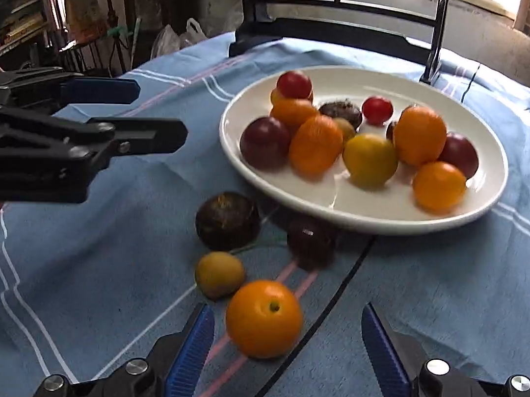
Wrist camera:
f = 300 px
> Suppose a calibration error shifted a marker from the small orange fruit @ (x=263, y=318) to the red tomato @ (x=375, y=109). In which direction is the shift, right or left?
right
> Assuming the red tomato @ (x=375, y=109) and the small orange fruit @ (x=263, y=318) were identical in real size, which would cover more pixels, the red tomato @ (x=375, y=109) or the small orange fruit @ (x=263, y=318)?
the small orange fruit
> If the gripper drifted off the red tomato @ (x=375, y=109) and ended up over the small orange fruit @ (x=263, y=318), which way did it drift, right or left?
left
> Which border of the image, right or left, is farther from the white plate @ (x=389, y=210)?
left
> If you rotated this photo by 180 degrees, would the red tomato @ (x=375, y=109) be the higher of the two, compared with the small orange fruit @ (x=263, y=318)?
no
